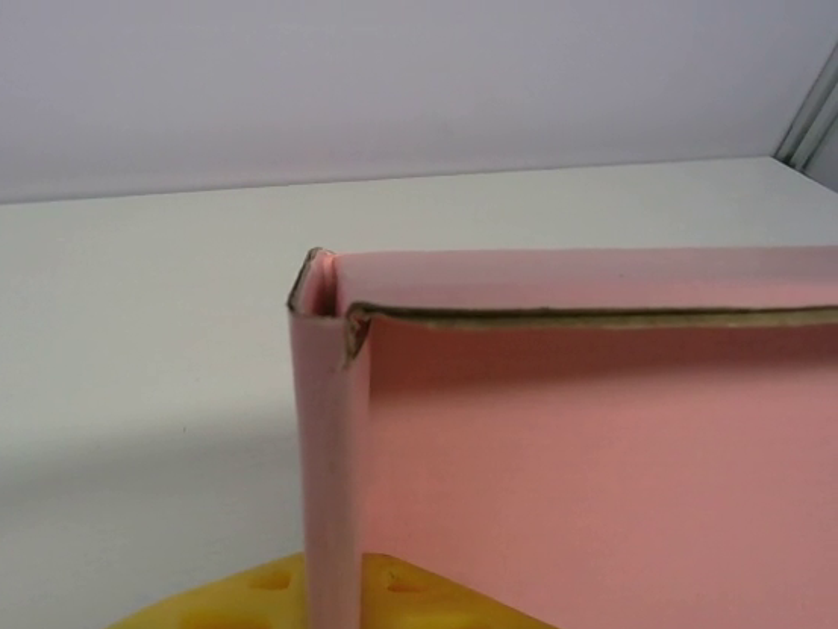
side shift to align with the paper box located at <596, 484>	right: 4.6 cm
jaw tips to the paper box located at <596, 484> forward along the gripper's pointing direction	2.5 cm
